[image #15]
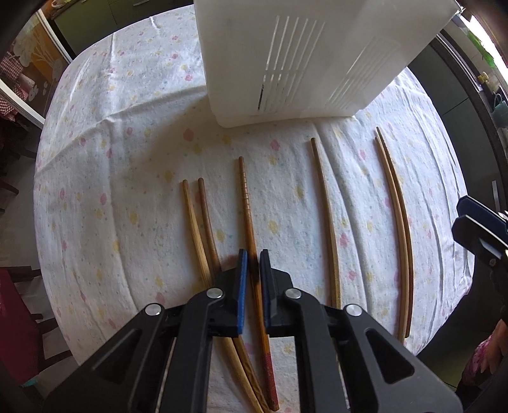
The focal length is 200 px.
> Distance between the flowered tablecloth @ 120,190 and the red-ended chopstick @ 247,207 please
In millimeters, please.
around 102 mm
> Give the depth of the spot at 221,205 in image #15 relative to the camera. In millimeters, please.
around 135 mm
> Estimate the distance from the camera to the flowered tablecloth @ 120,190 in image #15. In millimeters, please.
around 129 mm
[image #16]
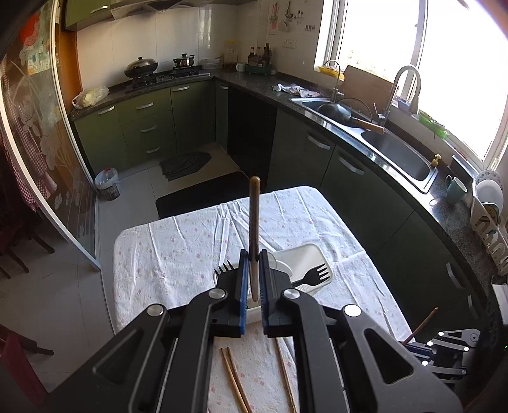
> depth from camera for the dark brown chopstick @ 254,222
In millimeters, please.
around 116 mm
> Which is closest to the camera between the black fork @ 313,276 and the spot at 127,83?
the black fork @ 313,276
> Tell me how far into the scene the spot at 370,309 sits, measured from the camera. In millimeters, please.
around 334 mm
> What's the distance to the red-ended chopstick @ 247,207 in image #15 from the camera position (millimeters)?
around 135 mm
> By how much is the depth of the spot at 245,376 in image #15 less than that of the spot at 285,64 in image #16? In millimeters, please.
1263 mm
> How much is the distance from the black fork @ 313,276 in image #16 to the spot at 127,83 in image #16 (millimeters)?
around 2157 mm
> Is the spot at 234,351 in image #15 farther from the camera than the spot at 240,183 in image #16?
no
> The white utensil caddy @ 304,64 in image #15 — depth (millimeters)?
around 82 mm
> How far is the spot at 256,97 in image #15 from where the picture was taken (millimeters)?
around 109 mm
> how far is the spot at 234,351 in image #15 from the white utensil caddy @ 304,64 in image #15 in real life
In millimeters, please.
around 192 mm
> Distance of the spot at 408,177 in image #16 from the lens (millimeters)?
around 542 mm
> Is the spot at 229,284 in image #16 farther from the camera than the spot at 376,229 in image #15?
no
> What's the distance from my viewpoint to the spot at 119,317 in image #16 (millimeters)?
around 285 mm
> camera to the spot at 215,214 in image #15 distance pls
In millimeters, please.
around 133 mm
